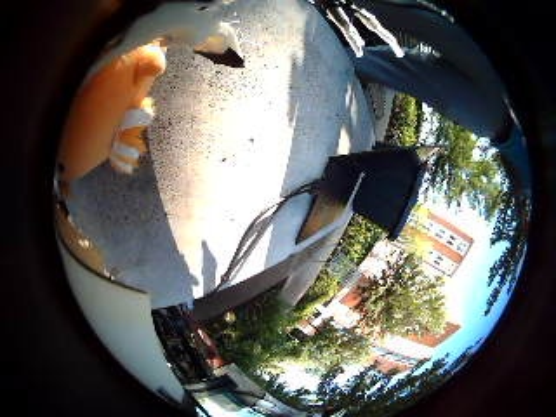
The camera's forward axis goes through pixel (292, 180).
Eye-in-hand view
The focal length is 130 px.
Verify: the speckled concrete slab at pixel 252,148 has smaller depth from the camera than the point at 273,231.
yes

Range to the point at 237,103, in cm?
10.8cm

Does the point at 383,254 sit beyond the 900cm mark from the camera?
no

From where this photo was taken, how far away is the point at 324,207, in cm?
35.5cm

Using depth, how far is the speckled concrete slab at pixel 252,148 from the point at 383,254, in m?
5.881m

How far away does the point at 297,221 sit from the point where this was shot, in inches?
12.2in

